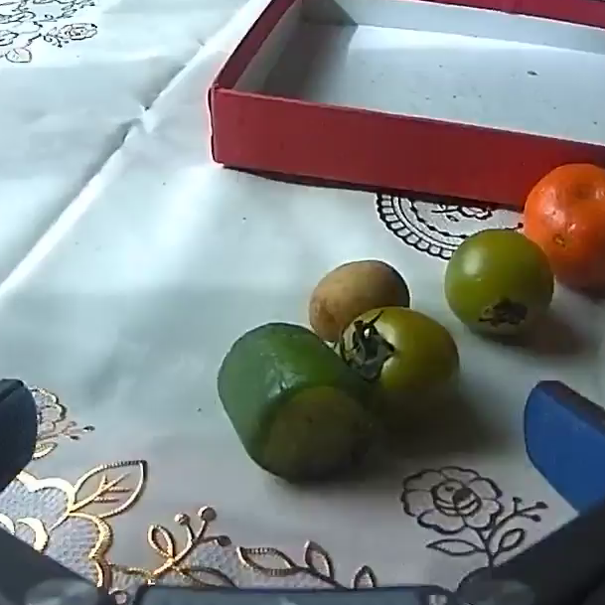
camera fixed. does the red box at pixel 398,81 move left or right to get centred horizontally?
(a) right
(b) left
(b)
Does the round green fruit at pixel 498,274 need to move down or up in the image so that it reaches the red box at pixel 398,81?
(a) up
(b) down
(a)
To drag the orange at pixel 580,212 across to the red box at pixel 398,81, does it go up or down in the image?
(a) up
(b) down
(a)
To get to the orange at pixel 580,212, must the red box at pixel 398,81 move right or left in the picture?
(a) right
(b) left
(a)
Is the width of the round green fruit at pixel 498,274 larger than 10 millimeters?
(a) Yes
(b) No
(a)
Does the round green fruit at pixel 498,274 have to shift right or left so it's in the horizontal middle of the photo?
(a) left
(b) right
(a)
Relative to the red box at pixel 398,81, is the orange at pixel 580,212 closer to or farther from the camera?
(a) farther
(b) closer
(b)
